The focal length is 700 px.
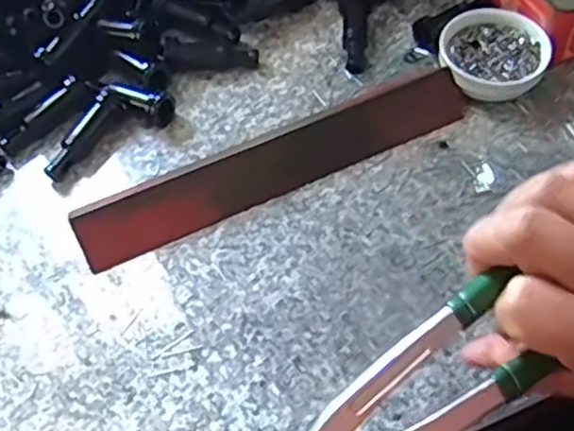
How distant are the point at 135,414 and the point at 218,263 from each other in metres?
0.099

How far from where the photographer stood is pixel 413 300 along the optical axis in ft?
1.305

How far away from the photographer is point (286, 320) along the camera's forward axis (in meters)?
0.395

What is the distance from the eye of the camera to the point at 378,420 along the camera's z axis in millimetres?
361

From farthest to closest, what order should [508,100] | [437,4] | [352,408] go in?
[437,4] → [508,100] → [352,408]

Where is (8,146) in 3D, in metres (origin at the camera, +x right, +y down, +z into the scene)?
(-0.187, -0.046, 0.473)

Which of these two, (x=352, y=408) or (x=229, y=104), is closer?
(x=352, y=408)

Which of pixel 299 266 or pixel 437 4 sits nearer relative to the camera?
pixel 299 266

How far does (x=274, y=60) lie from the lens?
515mm

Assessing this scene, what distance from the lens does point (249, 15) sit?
1.728 feet

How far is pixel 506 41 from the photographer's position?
1.595 feet

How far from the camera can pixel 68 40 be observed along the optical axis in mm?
492

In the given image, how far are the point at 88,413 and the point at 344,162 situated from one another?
0.711 feet

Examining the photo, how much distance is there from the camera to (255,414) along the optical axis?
0.366 meters

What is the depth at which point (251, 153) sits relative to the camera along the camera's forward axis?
442 mm

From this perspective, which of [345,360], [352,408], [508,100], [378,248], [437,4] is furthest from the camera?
[437,4]

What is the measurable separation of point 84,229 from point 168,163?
78 millimetres

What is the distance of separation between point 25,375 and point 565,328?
28.6 centimetres

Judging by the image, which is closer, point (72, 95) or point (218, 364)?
point (218, 364)

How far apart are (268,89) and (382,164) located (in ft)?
0.343

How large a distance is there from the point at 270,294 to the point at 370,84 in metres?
0.180

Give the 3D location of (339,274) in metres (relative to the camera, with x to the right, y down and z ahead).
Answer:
(0.031, 0.035, 0.410)

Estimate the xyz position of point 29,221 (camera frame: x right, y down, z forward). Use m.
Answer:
(-0.164, 0.004, 0.447)
